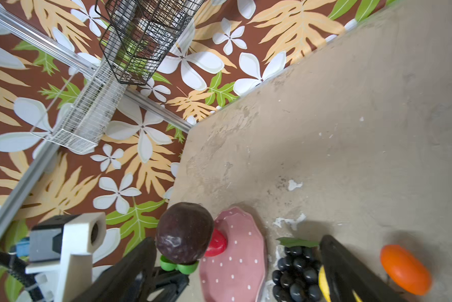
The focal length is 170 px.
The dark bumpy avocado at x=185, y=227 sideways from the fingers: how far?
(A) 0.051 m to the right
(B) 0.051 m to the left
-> B
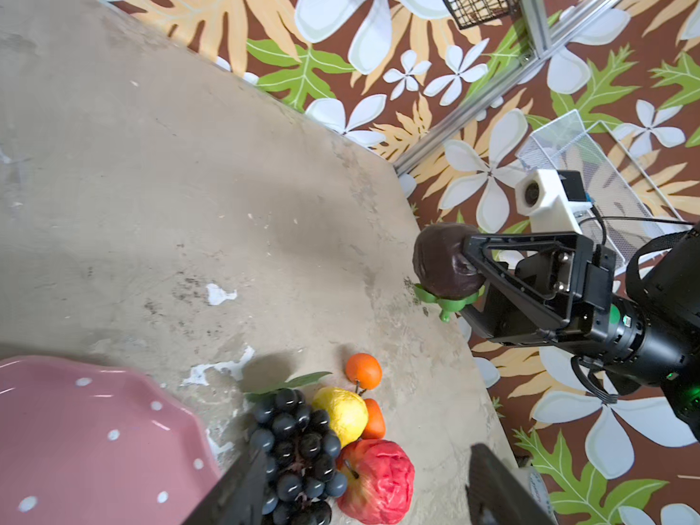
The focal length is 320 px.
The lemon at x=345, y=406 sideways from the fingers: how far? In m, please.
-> 0.020 m to the left
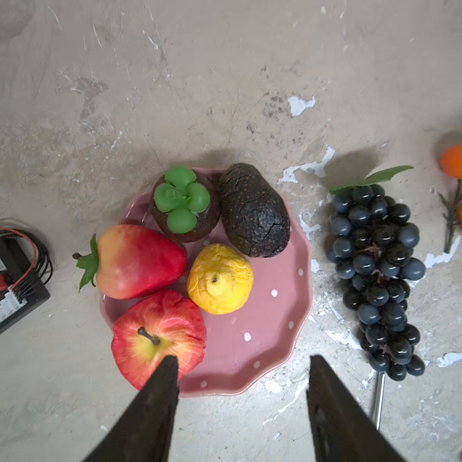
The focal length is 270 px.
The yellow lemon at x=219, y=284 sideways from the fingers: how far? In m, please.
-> 0.018 m to the left
